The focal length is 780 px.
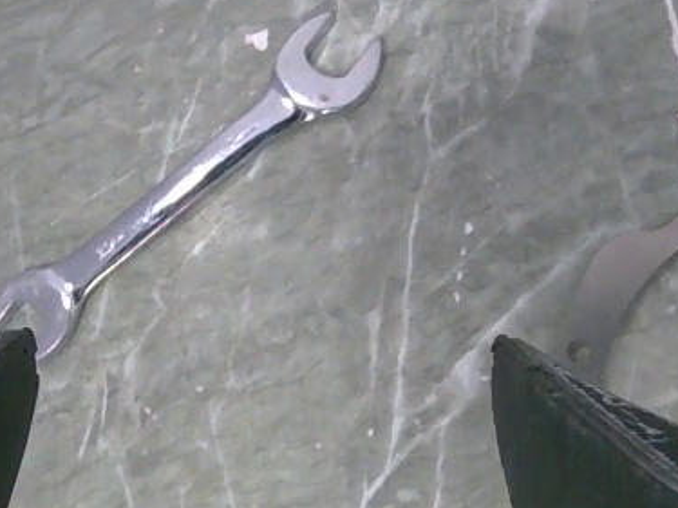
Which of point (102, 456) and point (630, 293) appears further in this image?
point (102, 456)

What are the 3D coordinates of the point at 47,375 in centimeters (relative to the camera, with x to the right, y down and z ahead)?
(-13.9, 5.8, 36.3)

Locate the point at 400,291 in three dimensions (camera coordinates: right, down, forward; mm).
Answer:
(26, 16, 338)

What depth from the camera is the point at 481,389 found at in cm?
32.3

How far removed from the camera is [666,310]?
31.6 centimetres

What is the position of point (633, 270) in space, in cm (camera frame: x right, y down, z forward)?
(11.8, 0.7, 32.1)

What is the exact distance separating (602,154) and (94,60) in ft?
0.814

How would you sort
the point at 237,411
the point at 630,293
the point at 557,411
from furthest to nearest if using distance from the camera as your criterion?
the point at 237,411 > the point at 630,293 > the point at 557,411

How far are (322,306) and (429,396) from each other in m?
0.060

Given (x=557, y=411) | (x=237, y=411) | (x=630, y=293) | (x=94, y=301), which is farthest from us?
(x=94, y=301)

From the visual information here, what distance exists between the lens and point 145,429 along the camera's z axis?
13.70 inches

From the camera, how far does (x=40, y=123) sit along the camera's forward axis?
1.280ft

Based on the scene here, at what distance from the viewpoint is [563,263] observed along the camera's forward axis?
327mm

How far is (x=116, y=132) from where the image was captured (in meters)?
0.380

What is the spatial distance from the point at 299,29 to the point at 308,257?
108 mm

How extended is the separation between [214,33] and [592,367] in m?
0.232

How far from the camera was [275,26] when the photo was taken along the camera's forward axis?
1.226 feet

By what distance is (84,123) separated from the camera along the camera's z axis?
385 millimetres

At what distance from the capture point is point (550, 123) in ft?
1.113

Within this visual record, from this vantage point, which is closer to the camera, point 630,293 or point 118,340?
point 630,293

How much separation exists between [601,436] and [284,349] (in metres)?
0.251

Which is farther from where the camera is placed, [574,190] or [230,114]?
[230,114]

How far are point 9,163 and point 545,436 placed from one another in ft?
1.127
